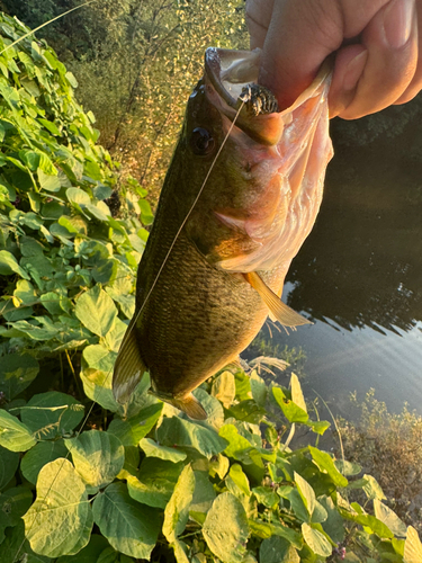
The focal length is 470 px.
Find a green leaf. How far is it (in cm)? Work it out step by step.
Pixel: (59, 511)
Endpoints: (56, 556), (62, 458)
Apparent span = √((62 - 56)² + (556 - 458)²) = 98 px
Actual span ≈ 12.0 cm
Distance from the camera = focal length × actual span / apparent span = 470 × 12.0 / 98 = 57.6 cm
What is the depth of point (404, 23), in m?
0.440
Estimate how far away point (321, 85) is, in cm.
48.0
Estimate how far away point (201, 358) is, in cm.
65.5
